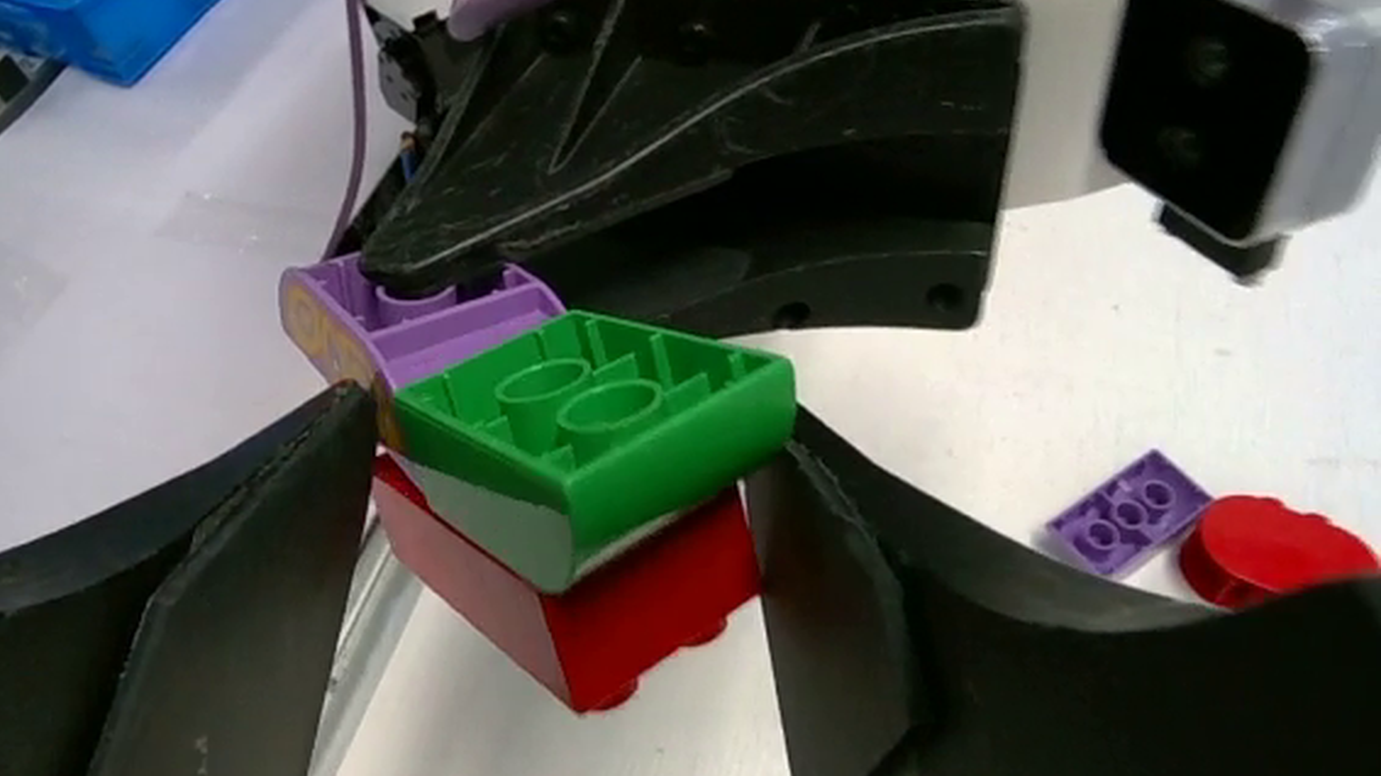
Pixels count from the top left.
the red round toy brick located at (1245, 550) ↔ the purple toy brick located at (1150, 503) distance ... 37mm
